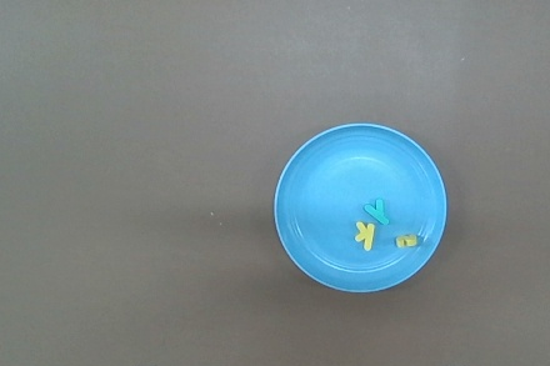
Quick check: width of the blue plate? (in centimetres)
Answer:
19.7 cm
